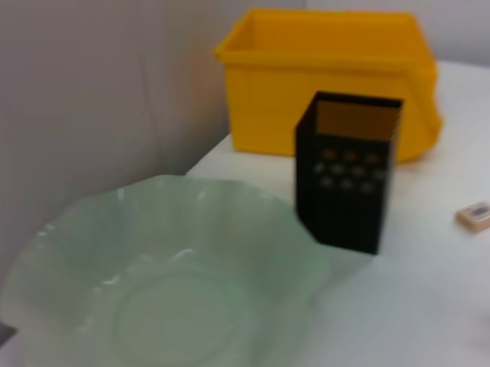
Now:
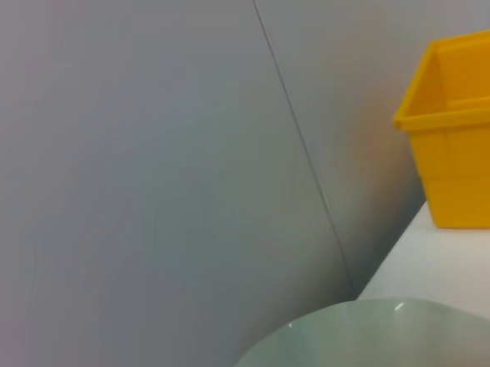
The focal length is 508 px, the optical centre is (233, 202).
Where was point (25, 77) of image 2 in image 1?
out of view
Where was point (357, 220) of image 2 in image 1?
[177, 138]
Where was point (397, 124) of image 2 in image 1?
[217, 56]
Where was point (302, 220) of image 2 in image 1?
[134, 121]
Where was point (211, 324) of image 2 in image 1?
[48, 184]
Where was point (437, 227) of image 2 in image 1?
[236, 150]
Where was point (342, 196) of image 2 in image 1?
[168, 114]
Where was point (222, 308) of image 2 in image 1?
[59, 173]
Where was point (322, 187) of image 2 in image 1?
[153, 100]
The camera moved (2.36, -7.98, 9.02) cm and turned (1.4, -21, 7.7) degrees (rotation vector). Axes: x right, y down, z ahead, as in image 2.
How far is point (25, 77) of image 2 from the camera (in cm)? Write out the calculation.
Same point in image 1: out of view, so can't triangulate
Estimated depth: about 24.7 cm
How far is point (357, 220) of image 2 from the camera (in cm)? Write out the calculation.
Same point in image 1: (177, 138)
Lens distortion: small
Without the rotation = (177, 138) rotated by (-1.4, 21, -7.7) degrees = (358, 145)
Shift in y = 145 - 220 = -75 px
Pixels from centre = 145 - 202 = -57 px
Depth = (focal length * move down - pixels from centre * move ahead) / shift = (508 * (-7.98) - (-57) * 9.02) / (-75) = (-4053.84 - (-514.14)) / (-75) = -3539.7 / (-75) = 47.2 cm
